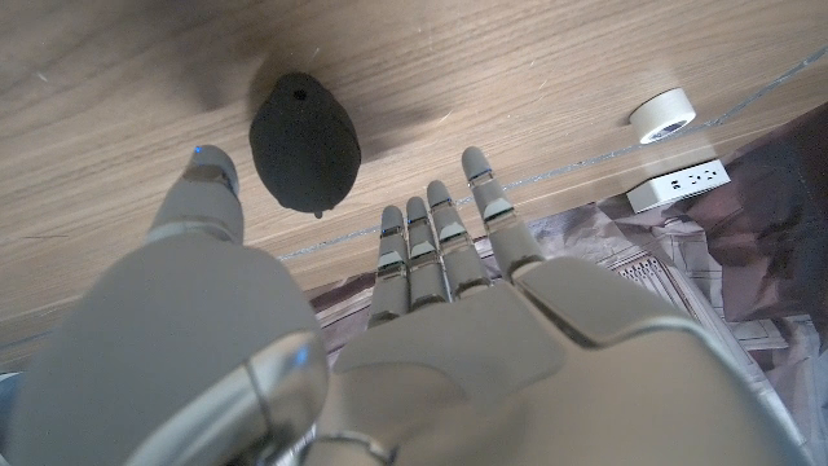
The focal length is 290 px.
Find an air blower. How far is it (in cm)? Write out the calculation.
Position in the image: (304, 144)
Edge pixels: (261, 181), (344, 110)
Apparent span = sqrt((344 - 261)^2 + (181 - 110)^2) = 109 px
True span ≈ 5.0 cm
Distance = focal length * true span / apparent span = 290 * 5.0 / 109 = 13.3 cm
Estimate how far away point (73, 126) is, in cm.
13.0
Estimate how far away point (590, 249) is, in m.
0.60
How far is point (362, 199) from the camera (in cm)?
28.5
